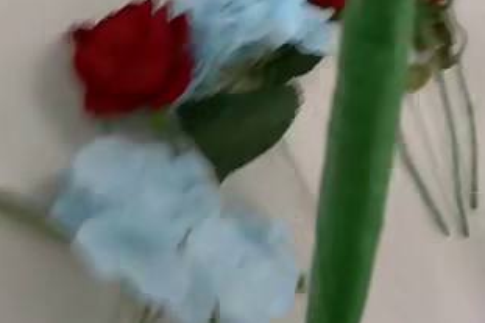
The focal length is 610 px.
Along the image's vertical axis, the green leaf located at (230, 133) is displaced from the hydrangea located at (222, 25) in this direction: down.
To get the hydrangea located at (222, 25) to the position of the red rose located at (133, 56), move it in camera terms 0.055 meters to the left, 0.023 meters down and 0.029 meters back.
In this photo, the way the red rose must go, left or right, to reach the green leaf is right.
